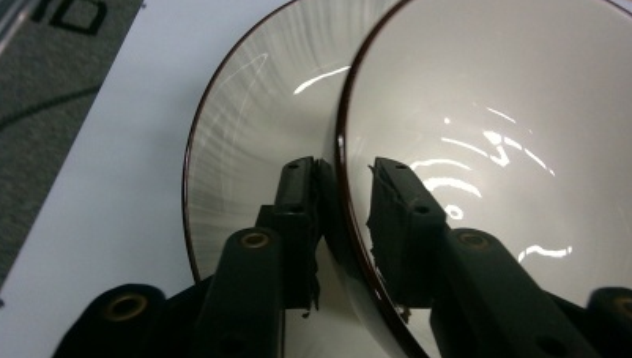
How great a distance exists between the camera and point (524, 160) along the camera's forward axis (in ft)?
0.505

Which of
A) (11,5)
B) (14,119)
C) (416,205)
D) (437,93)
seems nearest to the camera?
(416,205)

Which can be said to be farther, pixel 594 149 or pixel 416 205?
pixel 594 149

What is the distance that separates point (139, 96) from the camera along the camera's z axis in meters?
0.132

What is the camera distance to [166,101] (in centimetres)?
13.3

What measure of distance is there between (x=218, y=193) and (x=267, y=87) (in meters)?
0.044

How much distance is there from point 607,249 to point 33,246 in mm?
209

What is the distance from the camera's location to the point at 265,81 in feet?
0.405

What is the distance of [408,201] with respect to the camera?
7.8 centimetres

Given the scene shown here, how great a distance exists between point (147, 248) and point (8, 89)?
86.1 cm

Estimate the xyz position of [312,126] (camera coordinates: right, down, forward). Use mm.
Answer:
(-1, -21, 135)

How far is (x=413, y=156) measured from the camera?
137 mm

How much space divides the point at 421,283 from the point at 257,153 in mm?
72

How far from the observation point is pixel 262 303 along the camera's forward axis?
0.176 feet

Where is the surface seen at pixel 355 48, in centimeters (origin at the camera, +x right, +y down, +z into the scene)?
(1.6, -5.5, 14.3)

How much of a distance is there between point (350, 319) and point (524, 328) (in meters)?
0.074

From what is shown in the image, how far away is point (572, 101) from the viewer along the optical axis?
5.43 inches

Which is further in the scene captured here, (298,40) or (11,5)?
(11,5)

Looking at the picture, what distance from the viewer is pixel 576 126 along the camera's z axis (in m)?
0.143

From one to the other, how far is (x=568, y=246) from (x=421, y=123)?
0.081 m

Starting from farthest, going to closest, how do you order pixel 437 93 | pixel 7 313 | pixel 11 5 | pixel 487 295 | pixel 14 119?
1. pixel 11 5
2. pixel 14 119
3. pixel 437 93
4. pixel 7 313
5. pixel 487 295

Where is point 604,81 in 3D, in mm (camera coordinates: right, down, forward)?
(107, -36, 127)

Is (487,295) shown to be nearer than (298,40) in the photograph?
Yes
